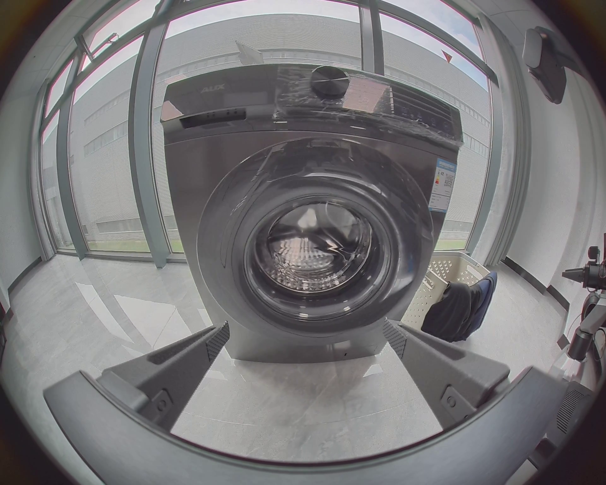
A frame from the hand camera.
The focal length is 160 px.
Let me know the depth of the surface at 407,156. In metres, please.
The depth is 0.239 metres.
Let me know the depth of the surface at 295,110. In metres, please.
The depth is 0.202 metres.
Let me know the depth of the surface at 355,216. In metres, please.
The depth is 0.302 metres.
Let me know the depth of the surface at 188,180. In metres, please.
The depth is 0.247 metres.
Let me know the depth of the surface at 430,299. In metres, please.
The depth is 0.512 metres.
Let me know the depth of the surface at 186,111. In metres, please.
The depth is 0.186 metres.
